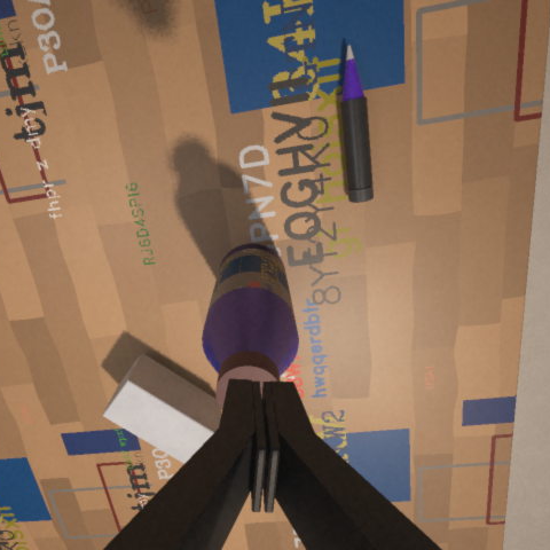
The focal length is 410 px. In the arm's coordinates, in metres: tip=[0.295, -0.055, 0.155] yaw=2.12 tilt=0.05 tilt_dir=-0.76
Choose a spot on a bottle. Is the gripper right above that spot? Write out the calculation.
Bottle: at (250, 319)
Spot straight below the gripper: (257, 223)
Offset right in the picture ~ -0.002 m
Offset up in the picture ~ -0.023 m
Picture right, in the arm's axes = (cos(yaw), sin(yaw)) = (cos(2.12), sin(2.12)) = (-0.522, 0.853)
Picture up, in the arm's axes = (-sin(yaw), cos(yaw)) = (-0.853, -0.522)
Move = offset right * picture right + offset up * picture up = -0.002 * (-0.522, 0.853) + (-0.023) * (-0.853, -0.522) = (0.021, 0.010) m
Goal = tip + move = (0.295, -0.055) + (0.021, 0.010) = (0.316, -0.045) m
Distance to move = sqrt(0.021**2 + 0.010**2) = 0.023 m
Lined up (within 0.02 m)? 0.023 >= 0.02, so no
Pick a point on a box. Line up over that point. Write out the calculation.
Box: at (164, 409)
Spot straight below the gripper: (257, 223)
Offset right in the picture ~ -0.065 m
Offset up in the picture ~ -0.149 m
Picture right, in the arm's axes = (cos(yaw), sin(yaw)) = (cos(2.12), sin(2.12)) = (-0.522, 0.853)
Picture up, in the arm's axes = (-sin(yaw), cos(yaw)) = (-0.853, -0.522)
Move = offset right * picture right + offset up * picture up = -0.065 * (-0.522, 0.853) + (-0.149) * (-0.853, -0.522) = (0.161, 0.022) m
Goal = tip + move = (0.295, -0.055) + (0.161, 0.022) = (0.456, -0.033) m
Distance to move = sqrt(0.161**2 + 0.022**2) = 0.162 m
Lined up before moving (within 0.02 m)? 0.162 >= 0.02, so no
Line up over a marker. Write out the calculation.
Marker: at (355, 134)
Spot straight below the gripper: (257, 223)
Offset right in the picture ~ 0.061 m
Offset up in the picture ~ 0.068 m
Picture right, in the arm's axes = (cos(yaw), sin(yaw)) = (cos(2.12), sin(2.12)) = (-0.522, 0.853)
Picture up, in the arm's axes = (-sin(yaw), cos(yaw)) = (-0.853, -0.522)
Move = offset right * picture right + offset up * picture up = 0.061 * (-0.522, 0.853) + 0.068 * (-0.853, -0.522) = (-0.090, 0.017) m
Goal = tip + move = (0.295, -0.055) + (-0.090, 0.017) = (0.205, -0.038) m
Distance to move = sqrt((-0.090)**2 + 0.017**2) = 0.092 m
Lined up before moving (within 0.02 m)? 0.092 >= 0.02, so no
